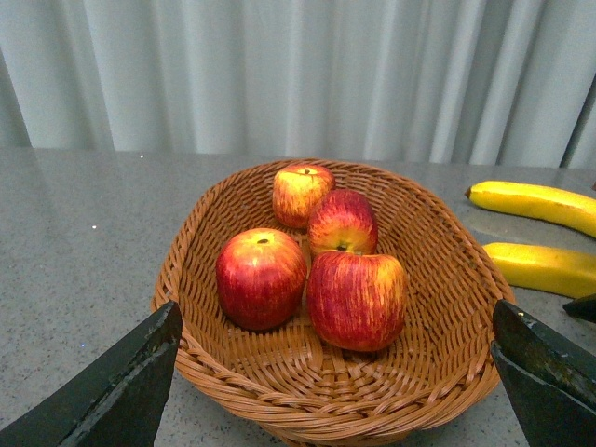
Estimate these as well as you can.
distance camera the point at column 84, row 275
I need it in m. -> The point at column 84, row 275 sits about 0.353m away.
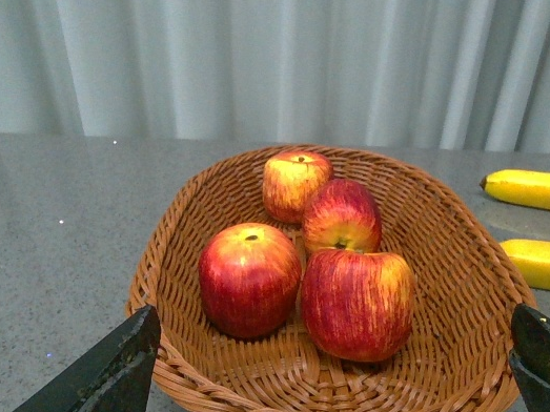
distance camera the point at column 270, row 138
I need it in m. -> The point at column 270, row 138 sits about 0.693m away.
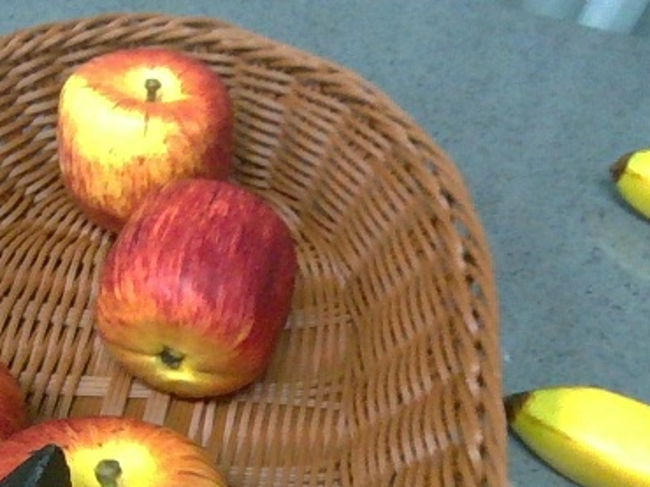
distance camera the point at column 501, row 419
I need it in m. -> The point at column 501, row 419 sits about 0.207m away.
